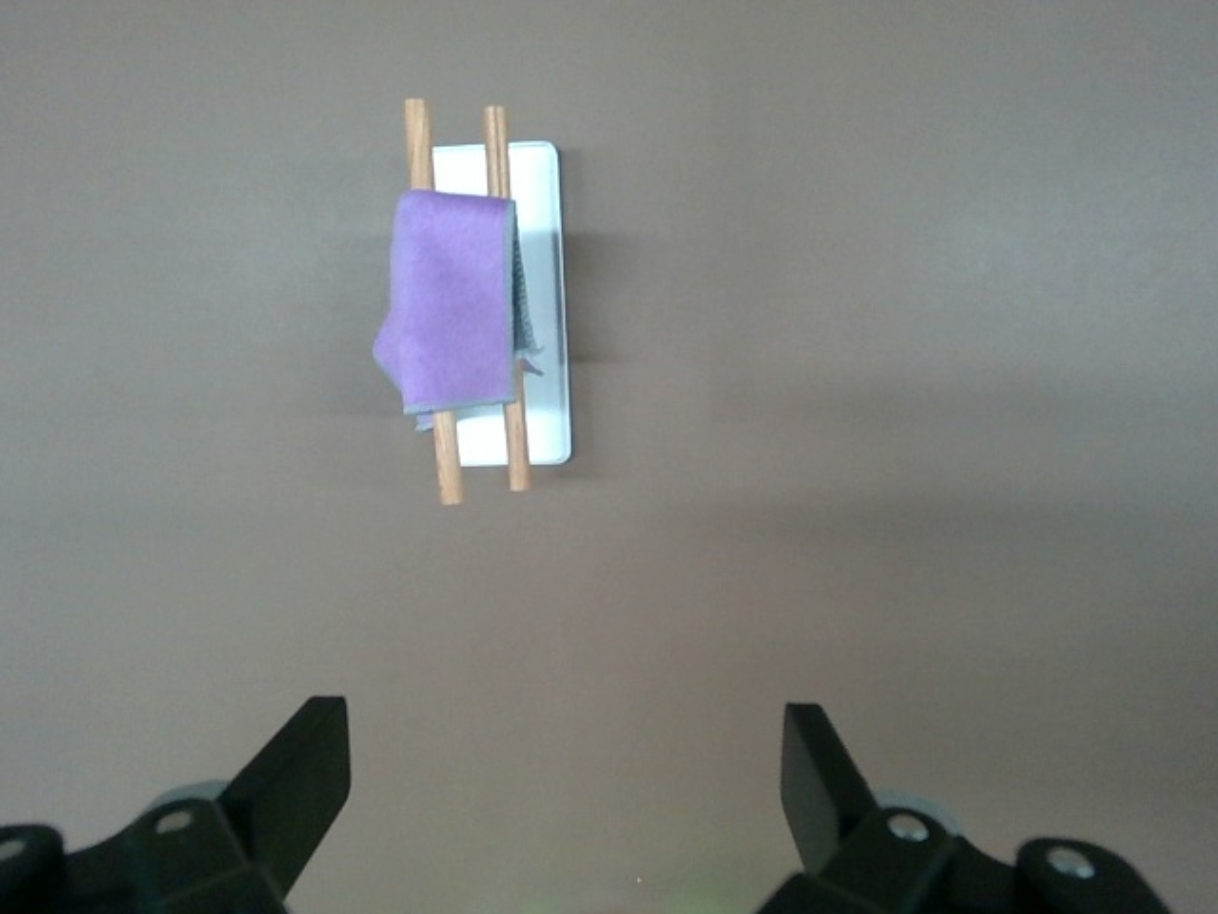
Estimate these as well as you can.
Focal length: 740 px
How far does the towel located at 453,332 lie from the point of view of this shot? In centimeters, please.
Looking through the camera, the towel located at 453,332 is about 44.3 cm away.
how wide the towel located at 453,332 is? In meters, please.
The breadth of the towel located at 453,332 is about 0.088 m.
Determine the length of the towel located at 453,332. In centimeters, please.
The estimated length of the towel located at 453,332 is 12.8 cm.
